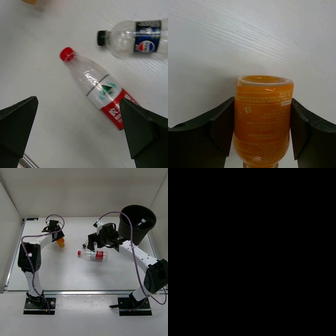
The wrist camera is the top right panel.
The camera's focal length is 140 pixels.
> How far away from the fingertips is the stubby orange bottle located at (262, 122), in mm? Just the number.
42
